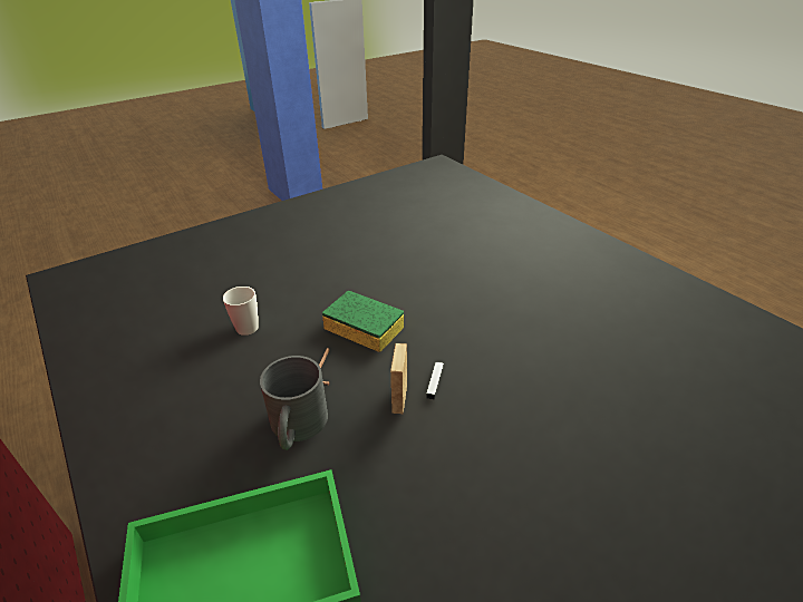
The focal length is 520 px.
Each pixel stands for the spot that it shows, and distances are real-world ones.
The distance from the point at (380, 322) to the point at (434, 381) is 0.13 metres.
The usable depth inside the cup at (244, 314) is 0.06 metres.
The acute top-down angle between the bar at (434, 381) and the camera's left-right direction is 75°.
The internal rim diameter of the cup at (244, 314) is 0.04 metres.
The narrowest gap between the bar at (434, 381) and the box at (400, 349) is 0.03 metres.
